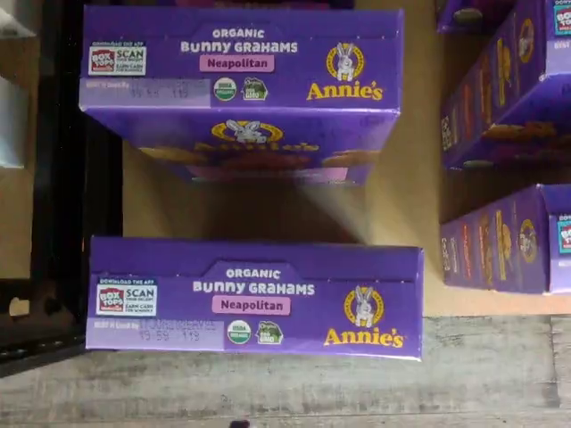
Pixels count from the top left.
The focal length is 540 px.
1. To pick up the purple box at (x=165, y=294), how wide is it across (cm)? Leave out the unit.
4.3
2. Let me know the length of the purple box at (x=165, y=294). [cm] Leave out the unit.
13.5
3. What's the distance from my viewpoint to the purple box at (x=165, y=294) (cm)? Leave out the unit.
22.0
